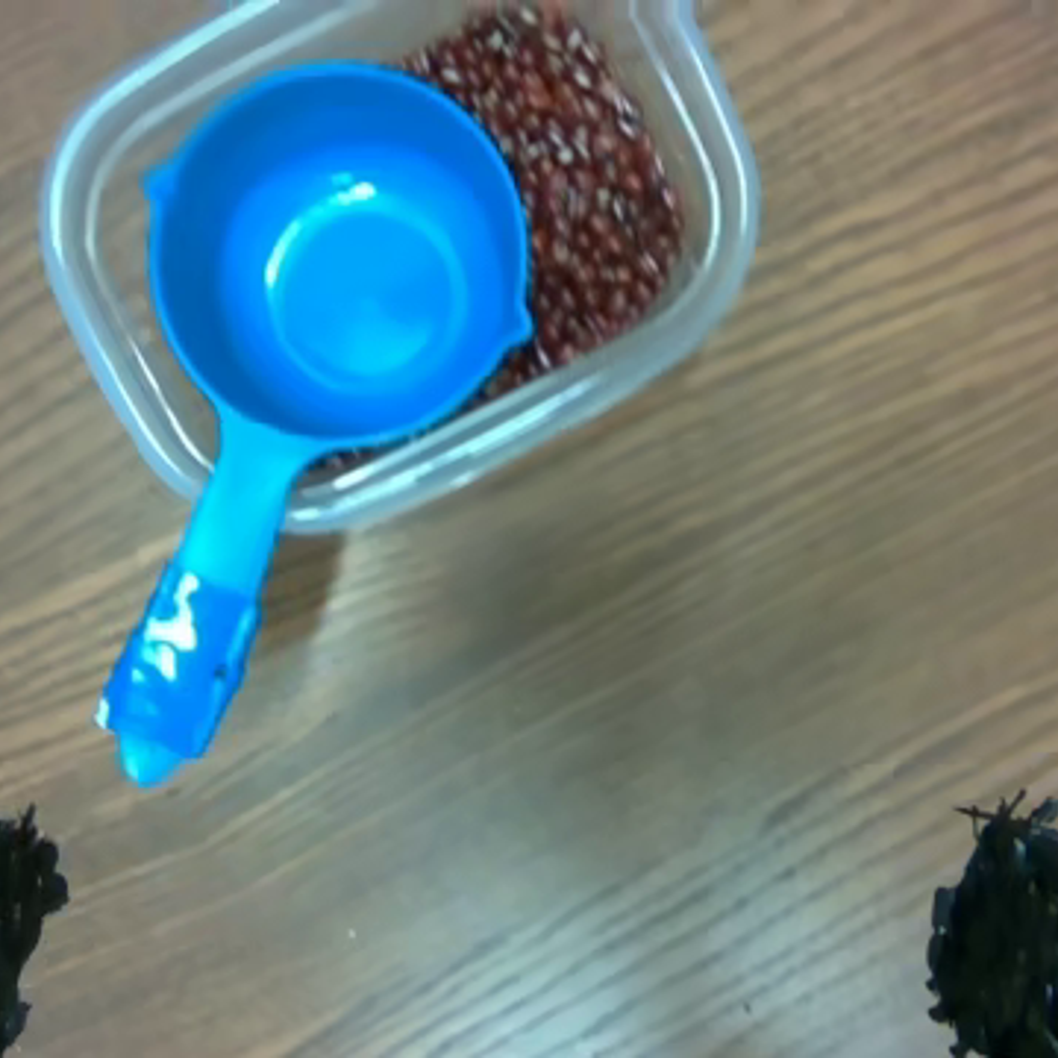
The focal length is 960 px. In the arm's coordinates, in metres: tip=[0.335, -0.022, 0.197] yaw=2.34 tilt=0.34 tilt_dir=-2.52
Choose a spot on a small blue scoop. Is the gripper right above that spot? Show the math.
Small blue scoop: pixel (333, 201)
Where the gripper would land: (474, 575)
Offset right in the picture ≈ -0.039 m
Offset up in the picture ≈ 0.106 m
Picture right, in the arm's axes = (cos(yaw), sin(yaw)) = (cos(2.34), sin(2.34)) = (-0.696, 0.718)
Picture up, in the arm's axes = (-sin(yaw), cos(yaw)) = (-0.718, -0.696)
Move = offset right × picture right + offset up × picture up = -0.039 × (-0.696, 0.718) + 0.106 × (-0.718, -0.696) = (-0.049, -0.102) m
Target = tip + move = (0.335, -0.022) + (-0.049, -0.102) = (0.286, -0.124) m
Length of the move = √((-0.049)² + (-0.102)²) = 0.113 m
Lined up (within 0.02 m)? 0.113 ≥ 0.02, so no
